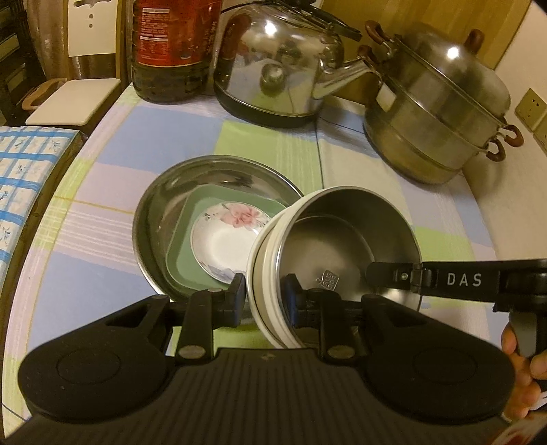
**What's the distance from my viewpoint to pixel (278,170)? Round it.**
39 centimetres.

**Point to a steel kettle, then give the depth in centimeters.**
(277,65), 36 centimetres

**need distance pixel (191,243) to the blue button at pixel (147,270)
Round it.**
There isn't a blue button in this view.

**Tell me how far it is between pixel (443,160) and the round steel plate at pixel (154,219). Round it.**
48 centimetres.

**Find the floral saucer. Give the pixel, then the depth in centimeters.**
(226,236), 30 centimetres

